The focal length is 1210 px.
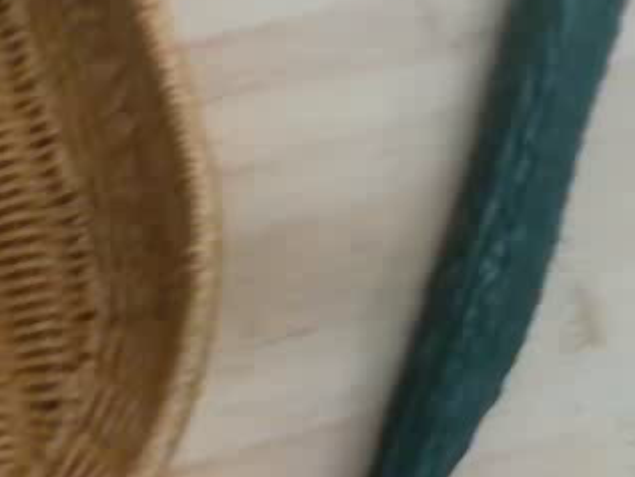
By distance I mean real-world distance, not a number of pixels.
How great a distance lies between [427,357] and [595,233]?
0.08 m

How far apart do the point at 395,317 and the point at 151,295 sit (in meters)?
0.08

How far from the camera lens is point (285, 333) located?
1.325 feet

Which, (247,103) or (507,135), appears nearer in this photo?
(507,135)

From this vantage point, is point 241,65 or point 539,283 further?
point 241,65

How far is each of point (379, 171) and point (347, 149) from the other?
0.045 ft

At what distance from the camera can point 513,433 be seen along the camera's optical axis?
1.276 feet

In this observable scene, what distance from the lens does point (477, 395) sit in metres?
0.38

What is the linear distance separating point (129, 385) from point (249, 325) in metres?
0.04

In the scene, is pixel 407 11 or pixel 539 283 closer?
pixel 539 283

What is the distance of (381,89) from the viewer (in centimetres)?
42.6

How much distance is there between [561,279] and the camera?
15.83 inches

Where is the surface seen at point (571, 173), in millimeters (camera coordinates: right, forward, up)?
(82, 390, 21)

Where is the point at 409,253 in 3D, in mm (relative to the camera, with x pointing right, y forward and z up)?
(31, 409, -5)

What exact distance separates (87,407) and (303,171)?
10.7 cm

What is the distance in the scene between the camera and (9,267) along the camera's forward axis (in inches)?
16.21

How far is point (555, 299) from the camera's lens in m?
0.40

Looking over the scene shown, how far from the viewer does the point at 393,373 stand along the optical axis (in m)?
0.40

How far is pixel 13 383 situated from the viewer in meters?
0.40

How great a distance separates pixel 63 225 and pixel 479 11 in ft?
0.53

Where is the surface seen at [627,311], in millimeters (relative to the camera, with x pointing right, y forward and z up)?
(104, 397, -24)
